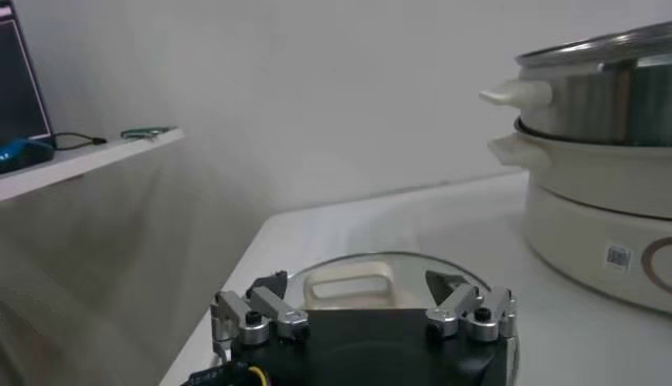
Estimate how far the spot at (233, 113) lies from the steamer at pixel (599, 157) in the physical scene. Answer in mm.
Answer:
Roughly 586 millimetres in a straight line.
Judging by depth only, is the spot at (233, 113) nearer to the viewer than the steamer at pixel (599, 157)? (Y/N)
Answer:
N
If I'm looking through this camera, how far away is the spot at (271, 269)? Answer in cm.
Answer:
Approximately 49.8 centimetres.
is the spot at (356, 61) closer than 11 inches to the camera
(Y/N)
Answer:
N
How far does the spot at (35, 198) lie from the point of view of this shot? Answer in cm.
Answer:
I'd say 76.4 centimetres.
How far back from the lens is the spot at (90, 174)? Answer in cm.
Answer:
Estimated at 73.6 centimetres.
